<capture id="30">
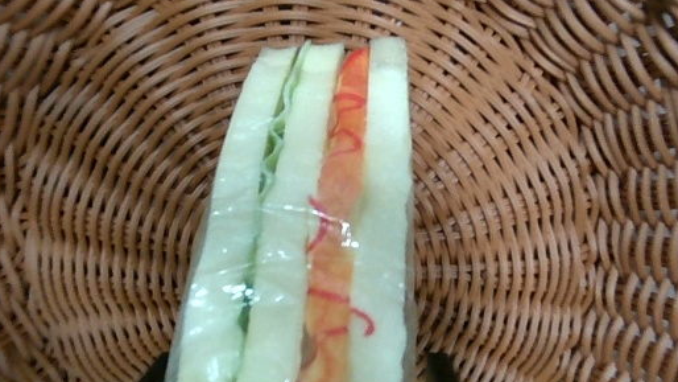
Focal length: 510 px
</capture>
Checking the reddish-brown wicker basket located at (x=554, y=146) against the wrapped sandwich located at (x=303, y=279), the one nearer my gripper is the wrapped sandwich.
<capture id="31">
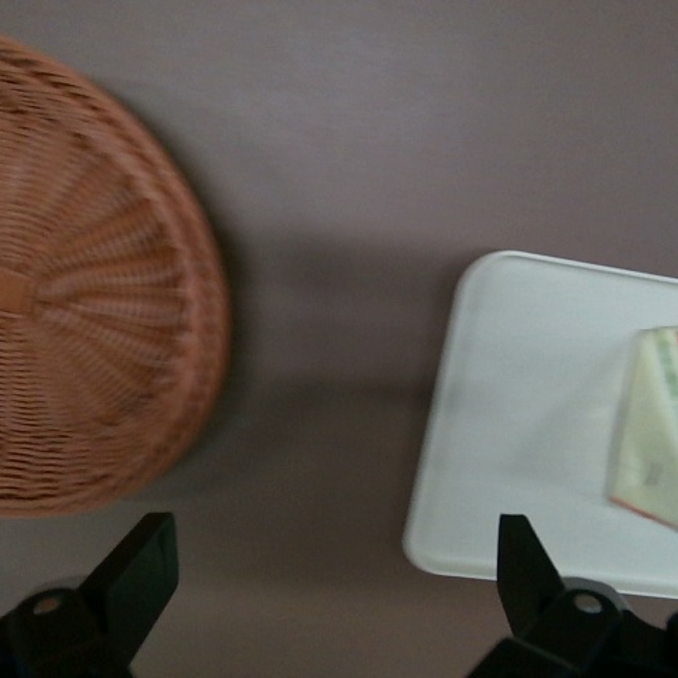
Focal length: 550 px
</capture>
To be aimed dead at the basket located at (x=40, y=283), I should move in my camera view up.
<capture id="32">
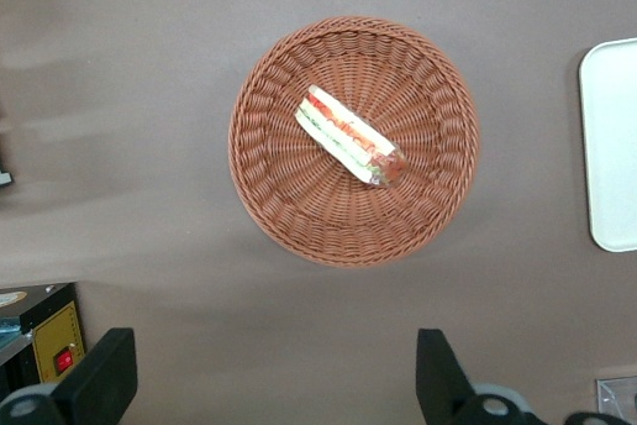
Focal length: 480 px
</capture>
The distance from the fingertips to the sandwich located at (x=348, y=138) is 37 cm.
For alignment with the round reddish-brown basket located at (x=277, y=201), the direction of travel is left.
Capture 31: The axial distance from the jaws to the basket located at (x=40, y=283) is 21 cm.
